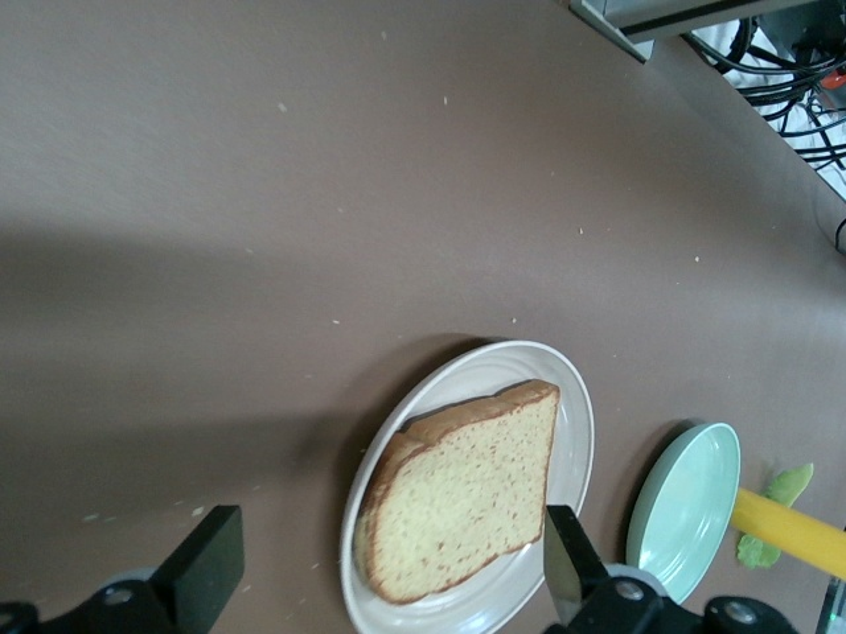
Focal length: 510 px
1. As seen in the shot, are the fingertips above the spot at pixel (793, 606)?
Yes.
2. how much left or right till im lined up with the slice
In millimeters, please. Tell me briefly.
It comes to 26 millimetres right.
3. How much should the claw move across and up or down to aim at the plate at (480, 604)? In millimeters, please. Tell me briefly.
Adjust 44 millimetres right and 135 millimetres down.
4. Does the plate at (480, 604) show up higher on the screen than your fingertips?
No.
